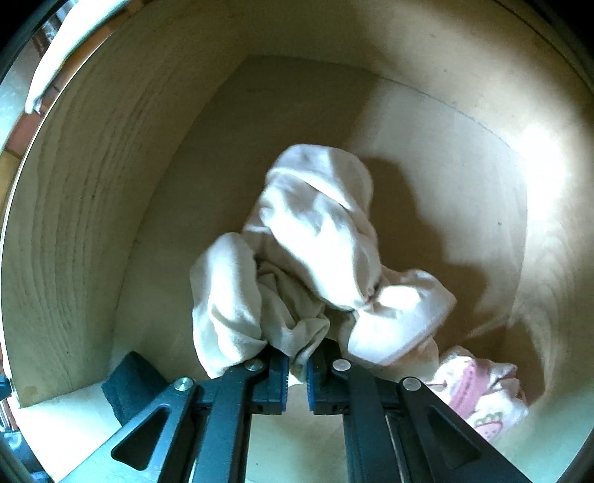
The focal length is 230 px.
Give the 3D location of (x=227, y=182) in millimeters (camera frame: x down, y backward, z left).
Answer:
(-53, -144, 48)

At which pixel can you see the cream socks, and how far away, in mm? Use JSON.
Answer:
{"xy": [316, 253], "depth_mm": 86}

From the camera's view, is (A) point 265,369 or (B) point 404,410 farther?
(A) point 265,369

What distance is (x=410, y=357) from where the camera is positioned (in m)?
0.079

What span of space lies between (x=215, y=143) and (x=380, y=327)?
163 mm

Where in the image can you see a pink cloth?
(479, 394)

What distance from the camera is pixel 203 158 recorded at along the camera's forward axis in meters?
0.149

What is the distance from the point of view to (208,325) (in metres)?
0.080

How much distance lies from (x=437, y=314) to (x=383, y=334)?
0.083 ft

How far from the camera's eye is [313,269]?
0.281 feet

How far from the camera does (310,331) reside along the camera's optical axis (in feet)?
0.276

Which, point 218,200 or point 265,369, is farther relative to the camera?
point 218,200

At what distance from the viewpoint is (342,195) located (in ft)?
0.309

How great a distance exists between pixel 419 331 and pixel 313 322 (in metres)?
0.043

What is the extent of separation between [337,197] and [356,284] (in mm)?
38

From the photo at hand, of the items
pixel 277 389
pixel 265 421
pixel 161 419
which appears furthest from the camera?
pixel 265 421

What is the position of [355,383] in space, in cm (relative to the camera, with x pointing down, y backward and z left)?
(4.2, -6.8, -2.0)

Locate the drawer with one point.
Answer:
(93, 230)

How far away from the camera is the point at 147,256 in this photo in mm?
146

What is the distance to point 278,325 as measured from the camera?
0.082 m
